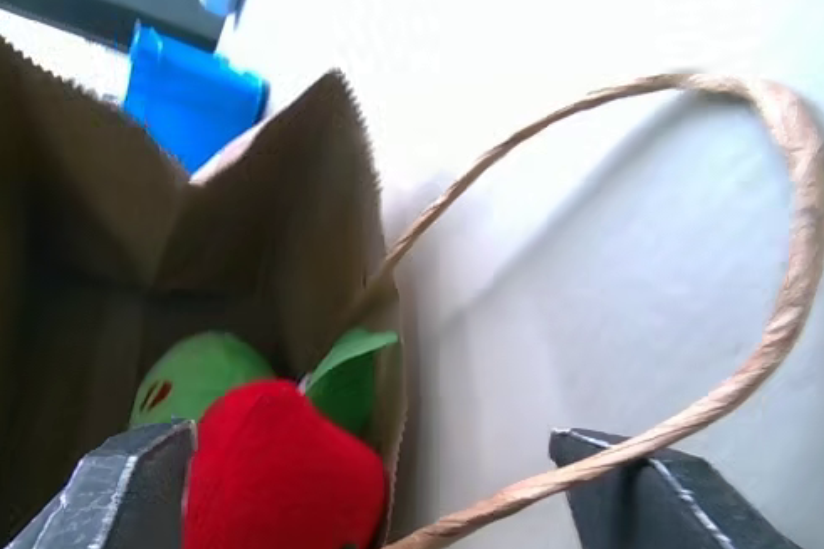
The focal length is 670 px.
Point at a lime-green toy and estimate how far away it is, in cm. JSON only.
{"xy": [198, 380], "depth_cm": 21.8}
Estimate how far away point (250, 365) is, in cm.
22.2
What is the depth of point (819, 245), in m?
0.09
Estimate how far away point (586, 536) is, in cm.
9.3
